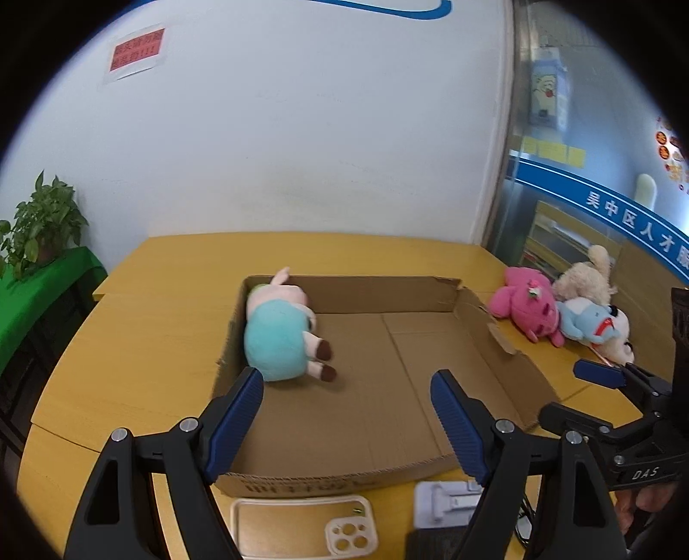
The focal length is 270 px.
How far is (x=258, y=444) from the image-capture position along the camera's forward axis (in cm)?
26.7

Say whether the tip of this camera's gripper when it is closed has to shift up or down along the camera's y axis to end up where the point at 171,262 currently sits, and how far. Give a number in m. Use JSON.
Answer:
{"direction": "up", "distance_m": 0.134}

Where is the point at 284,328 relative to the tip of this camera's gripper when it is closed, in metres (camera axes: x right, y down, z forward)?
(-0.074, 0.002, 0.182)

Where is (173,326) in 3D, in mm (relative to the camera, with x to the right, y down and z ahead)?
(-317, 53, 412)

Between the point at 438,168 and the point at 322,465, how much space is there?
960mm

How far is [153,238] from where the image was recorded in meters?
0.76

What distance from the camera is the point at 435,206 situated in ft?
3.06

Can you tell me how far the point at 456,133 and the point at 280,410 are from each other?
101.0cm

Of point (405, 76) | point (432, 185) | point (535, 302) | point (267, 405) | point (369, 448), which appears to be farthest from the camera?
point (432, 185)

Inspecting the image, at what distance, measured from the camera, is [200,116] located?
58.9cm

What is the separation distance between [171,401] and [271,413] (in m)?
0.15

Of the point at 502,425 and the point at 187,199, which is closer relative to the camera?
the point at 502,425

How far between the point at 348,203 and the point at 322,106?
0.35m

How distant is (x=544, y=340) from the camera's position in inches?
20.12

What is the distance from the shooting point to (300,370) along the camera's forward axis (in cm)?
32.1

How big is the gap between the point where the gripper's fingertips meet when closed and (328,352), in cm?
18.1

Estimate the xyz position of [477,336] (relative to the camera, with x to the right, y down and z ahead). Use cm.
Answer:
(25.5, 7.5, 46.4)

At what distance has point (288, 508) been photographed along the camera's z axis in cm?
21.0

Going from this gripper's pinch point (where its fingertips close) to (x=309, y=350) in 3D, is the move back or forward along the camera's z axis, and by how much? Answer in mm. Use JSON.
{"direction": "forward", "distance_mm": 177}

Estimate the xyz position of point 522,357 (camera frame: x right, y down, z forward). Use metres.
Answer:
(0.283, 0.095, 0.346)

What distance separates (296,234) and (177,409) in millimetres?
686

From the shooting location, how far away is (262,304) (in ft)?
1.15

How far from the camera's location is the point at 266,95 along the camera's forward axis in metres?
0.61

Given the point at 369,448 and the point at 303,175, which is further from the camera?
the point at 303,175

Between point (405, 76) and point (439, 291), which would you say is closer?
point (439, 291)

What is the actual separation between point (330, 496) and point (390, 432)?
0.380 ft

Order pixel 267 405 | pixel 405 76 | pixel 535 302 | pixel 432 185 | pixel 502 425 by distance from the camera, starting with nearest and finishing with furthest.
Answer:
pixel 502 425 < pixel 267 405 < pixel 535 302 < pixel 405 76 < pixel 432 185
